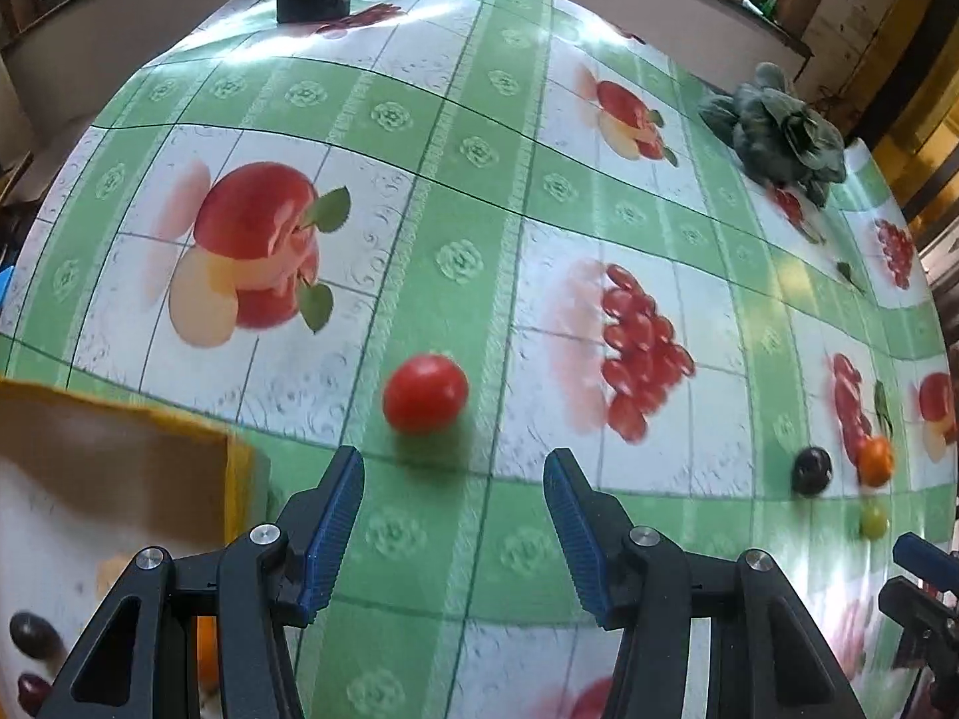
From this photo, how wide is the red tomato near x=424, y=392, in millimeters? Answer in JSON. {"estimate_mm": 31}
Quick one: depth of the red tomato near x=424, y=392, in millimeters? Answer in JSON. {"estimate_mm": 143}
